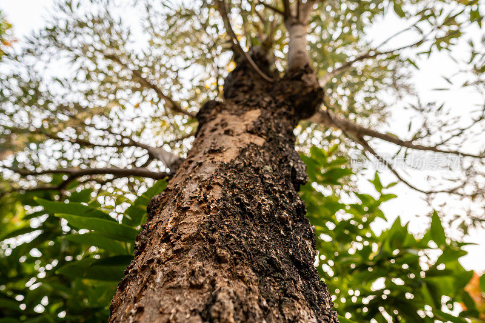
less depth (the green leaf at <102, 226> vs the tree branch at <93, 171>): The green leaf
